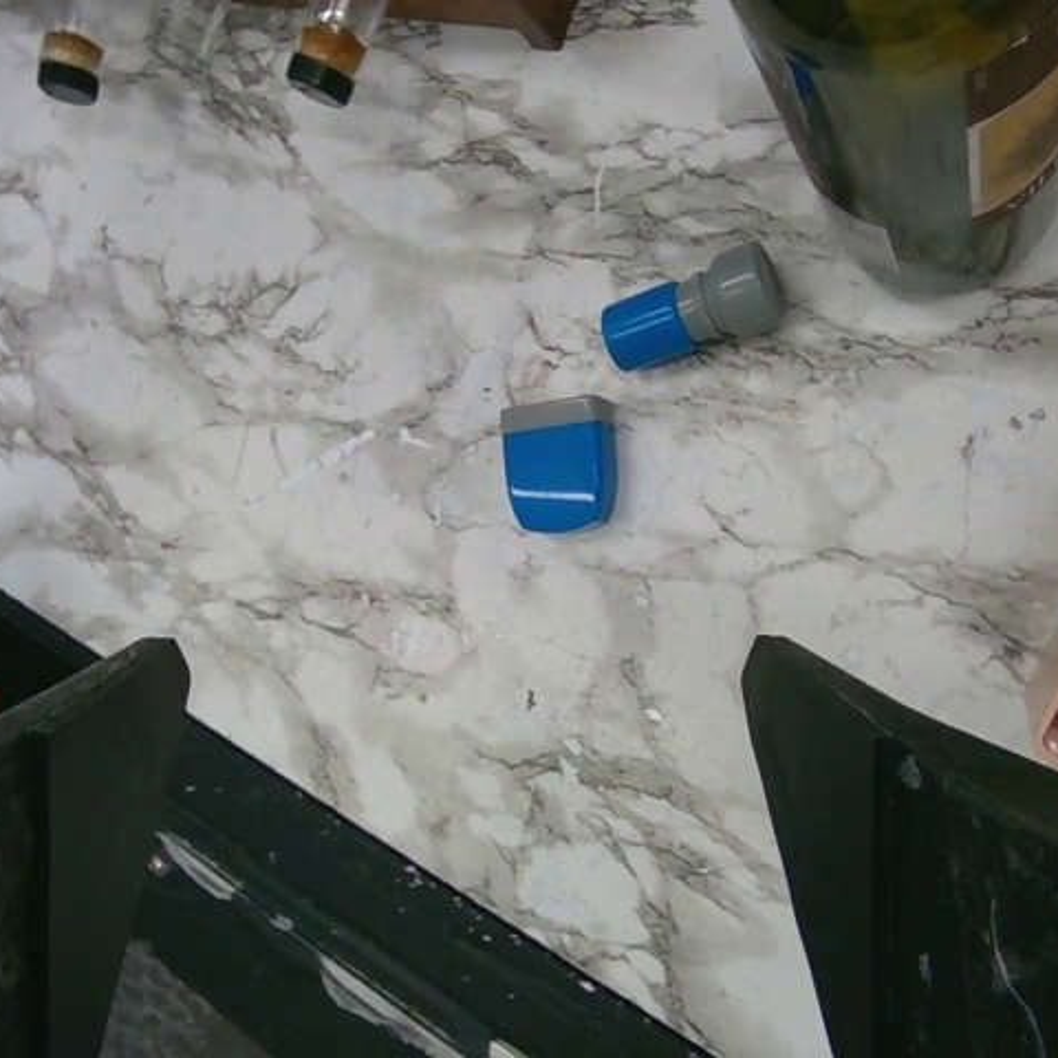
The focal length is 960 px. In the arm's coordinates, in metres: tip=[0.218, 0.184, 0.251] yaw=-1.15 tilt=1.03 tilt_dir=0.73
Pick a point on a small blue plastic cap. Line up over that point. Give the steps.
Small blue plastic cap: at (642, 325)
Going straight down, the gripper lands at: (778, 628)
Gap right in the picture ≈ -0.041 m
Gap up in the picture ≈ 0.115 m
Picture right, in the arm's axes = (cos(yaw), sin(yaw)) = (cos(-1.15), sin(-1.15)) = (0.408, -0.913)
Picture up, in the arm's axes = (-sin(yaw), cos(yaw)) = (0.913, 0.408)
Move = gap right × picture right + gap up × picture up = -0.041 × (0.408, -0.913) + 0.115 × (0.913, 0.408) = (0.088, 0.084) m
New position = tip + move = (0.218, 0.184) + (0.088, 0.084) = (0.306, 0.268) m
Distance to move = √(0.088² + 0.084²) = 0.122 m
Lined up before the move (within 0.02 m)? 0.122 ≥ 0.02, so no
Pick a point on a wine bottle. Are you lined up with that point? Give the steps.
Wine bottle: at (926, 89)
Going straight down, the gripper lands at: (778, 628)
Gap right in the picture ≈ 0.066 m
Gap up in the picture ≈ 0.111 m
Picture right, in the arm's axes = (cos(yaw), sin(yaw)) = (cos(-1.15), sin(-1.15)) = (0.408, -0.913)
Picture up, in the arm's axes = (-sin(yaw), cos(yaw)) = (0.913, 0.408)
Move = gap right × picture right + gap up × picture up = 0.066 × (0.408, -0.913) + 0.111 × (0.913, 0.408) = (0.128, -0.015) m
New position = tip + move = (0.218, 0.184) + (0.128, -0.015) = (0.346, 0.169) m
Distance to move = √(0.128² + (-0.015)²) = 0.129 m
Lined up (within 0.02 m)? 0.129 ≥ 0.02, so no
